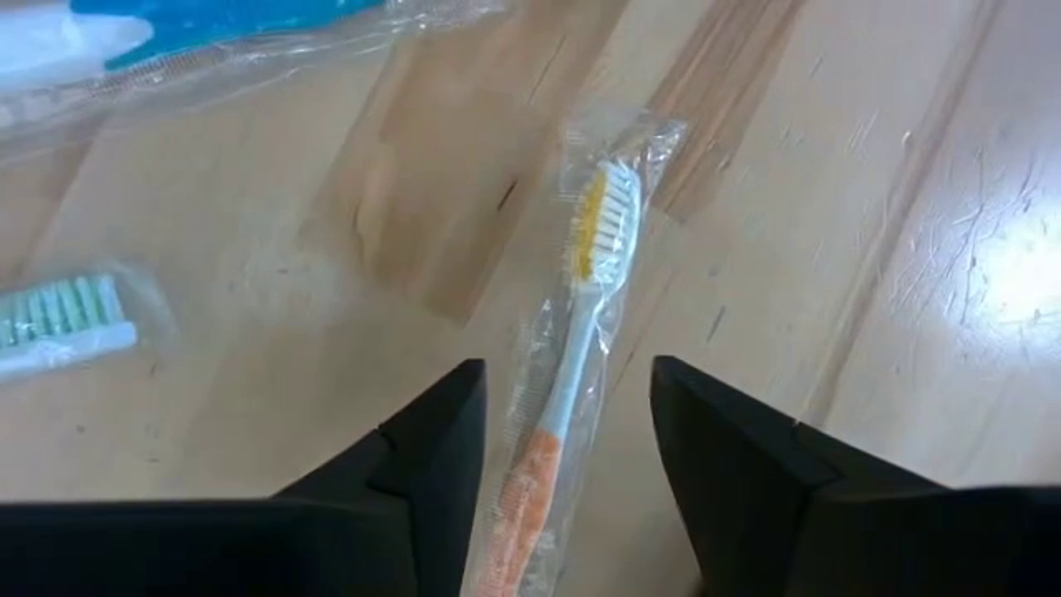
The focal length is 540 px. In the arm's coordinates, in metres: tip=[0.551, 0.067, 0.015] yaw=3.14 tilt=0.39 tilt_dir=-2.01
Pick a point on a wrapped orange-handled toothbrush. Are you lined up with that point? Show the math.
Wrapped orange-handled toothbrush: pixel (571, 332)
Spot straight below the gripper: (565, 374)
Gap right in the picture: about 0.001 m
Gap up in the picture: about 0.010 m
Picture right, in the arm's axes = (cos(yaw), sin(yaw)) = (cos(3.14), sin(3.14)) = (-1.000, 0.002)
Picture up, in the arm's axes = (-sin(yaw), cos(yaw)) = (-0.002, -1.000)
Move = gap right * picture right + gap up * picture up = 0.001 * (-1.000, 0.002) + 0.010 * (-0.002, -1.000) = (-0.001, -0.010) m
Target = tip + move = (0.551, 0.067) + (-0.001, -0.010) = (0.550, 0.057) m
Distance to move = sqrt((-0.001)^2 + (-0.010)^2) = 0.010 m
Lined up (within 0.02 m)? 0.010 < 0.02, so yes
